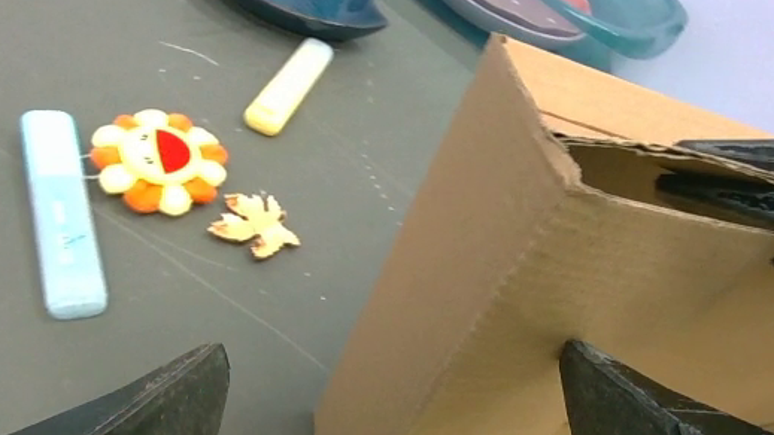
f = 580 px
Would a robot that believes the yellow marker at 276,103 is further left than the blue marker at 67,245 in this view be mistaken?
Answer: Yes.
An arrow in the image starts at the blue marker at 67,245 and ends at the yellow marker at 276,103. Ignoring vertical movement, which way does it point, left or right?
Answer: Right.
Would the blue marker at 67,245 need a longer hook than the yellow marker at 276,103 to pull it in to the camera?
Answer: No.
